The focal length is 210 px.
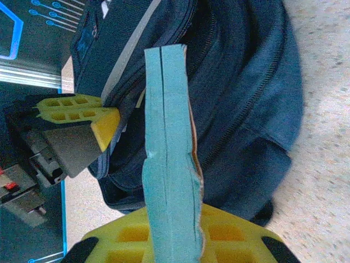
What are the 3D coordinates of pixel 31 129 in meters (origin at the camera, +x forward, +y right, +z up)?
(0.153, -0.104, 0.003)

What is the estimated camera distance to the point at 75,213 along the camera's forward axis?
24.96 inches

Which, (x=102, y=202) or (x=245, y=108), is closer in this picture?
(x=245, y=108)

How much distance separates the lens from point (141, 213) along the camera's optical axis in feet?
0.258

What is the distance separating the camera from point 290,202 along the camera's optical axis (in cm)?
18.3

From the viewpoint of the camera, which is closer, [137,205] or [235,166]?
[235,166]

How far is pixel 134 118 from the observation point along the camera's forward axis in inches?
8.54

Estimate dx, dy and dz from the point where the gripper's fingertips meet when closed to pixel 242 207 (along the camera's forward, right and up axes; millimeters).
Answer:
(70, 50, -22)

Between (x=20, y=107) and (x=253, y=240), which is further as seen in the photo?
(x=20, y=107)

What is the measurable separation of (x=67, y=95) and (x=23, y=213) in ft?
0.335

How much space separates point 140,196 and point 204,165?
0.093 m

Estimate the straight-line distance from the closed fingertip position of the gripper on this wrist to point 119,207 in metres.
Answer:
0.171

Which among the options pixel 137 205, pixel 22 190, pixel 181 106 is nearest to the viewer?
pixel 181 106

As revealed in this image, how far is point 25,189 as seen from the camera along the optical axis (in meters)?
0.137

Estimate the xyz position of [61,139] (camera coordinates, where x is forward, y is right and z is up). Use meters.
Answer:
(0.158, -0.084, -0.004)

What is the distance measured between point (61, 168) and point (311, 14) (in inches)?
9.51

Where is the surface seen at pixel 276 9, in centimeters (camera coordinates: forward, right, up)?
(14.5, 6.8, 8.4)

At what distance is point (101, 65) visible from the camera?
0.826 ft

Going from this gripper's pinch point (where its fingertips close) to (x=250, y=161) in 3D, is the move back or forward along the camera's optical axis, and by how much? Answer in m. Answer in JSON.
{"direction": "forward", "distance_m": 0.066}

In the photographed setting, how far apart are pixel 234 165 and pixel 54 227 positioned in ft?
2.747

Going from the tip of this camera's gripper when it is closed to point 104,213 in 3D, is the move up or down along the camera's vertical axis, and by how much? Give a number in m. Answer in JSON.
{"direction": "down", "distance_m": 0.142}

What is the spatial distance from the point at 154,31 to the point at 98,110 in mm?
82

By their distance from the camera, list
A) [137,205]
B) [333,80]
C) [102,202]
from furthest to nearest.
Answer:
1. [102,202]
2. [137,205]
3. [333,80]

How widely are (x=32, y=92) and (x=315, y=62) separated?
907 millimetres

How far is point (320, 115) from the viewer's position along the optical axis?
167 millimetres

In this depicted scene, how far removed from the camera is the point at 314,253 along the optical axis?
0.168m

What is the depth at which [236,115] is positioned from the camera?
0.502ft
